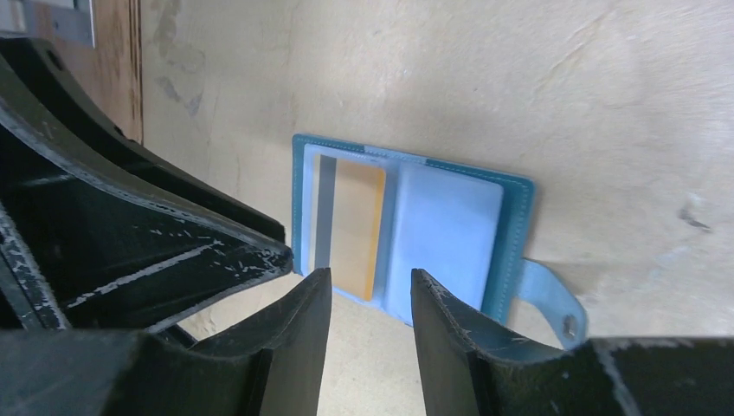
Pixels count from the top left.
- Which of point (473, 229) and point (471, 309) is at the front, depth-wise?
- point (471, 309)
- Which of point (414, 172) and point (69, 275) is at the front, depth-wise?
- point (69, 275)
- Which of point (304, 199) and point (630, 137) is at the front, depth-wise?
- point (630, 137)
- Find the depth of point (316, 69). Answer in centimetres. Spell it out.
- twenty-four centimetres
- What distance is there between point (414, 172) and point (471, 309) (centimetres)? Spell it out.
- twelve centimetres
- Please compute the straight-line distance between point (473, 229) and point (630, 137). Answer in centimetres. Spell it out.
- eight centimetres
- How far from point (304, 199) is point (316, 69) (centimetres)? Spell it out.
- nine centimetres
